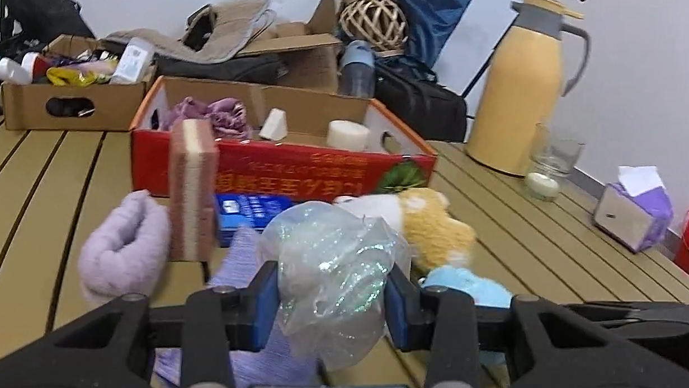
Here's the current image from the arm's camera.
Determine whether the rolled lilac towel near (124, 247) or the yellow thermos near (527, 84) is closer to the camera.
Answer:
The rolled lilac towel is nearer the lens.
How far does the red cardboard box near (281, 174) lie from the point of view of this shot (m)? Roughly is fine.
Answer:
Close to 0.41 meters.
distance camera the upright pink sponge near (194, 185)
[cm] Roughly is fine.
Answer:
The camera is 29 centimeters from the upright pink sponge near (194, 185).
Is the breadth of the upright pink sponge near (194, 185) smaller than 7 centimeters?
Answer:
Yes
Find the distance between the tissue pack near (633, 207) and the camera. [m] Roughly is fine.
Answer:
It's roughly 0.48 meters from the lens.
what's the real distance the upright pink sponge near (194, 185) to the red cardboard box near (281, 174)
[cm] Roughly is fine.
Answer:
My estimate is 13 centimeters.
